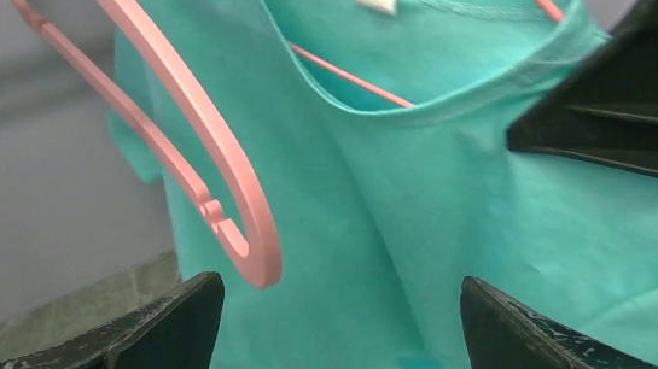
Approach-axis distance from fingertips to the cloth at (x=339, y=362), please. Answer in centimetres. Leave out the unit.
11.4

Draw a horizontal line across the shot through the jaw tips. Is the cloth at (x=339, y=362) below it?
yes

